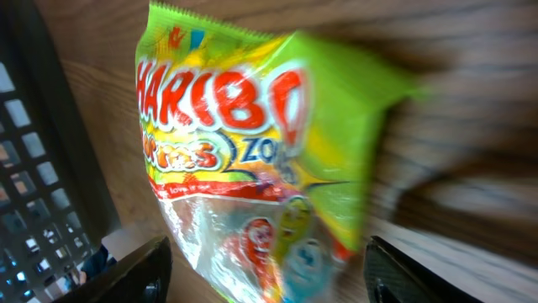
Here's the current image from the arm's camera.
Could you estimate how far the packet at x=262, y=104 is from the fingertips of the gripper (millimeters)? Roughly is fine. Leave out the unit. 50
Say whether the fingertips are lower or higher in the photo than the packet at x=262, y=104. lower
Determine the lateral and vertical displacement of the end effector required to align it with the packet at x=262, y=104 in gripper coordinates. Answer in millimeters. 1 to the left / 47 up
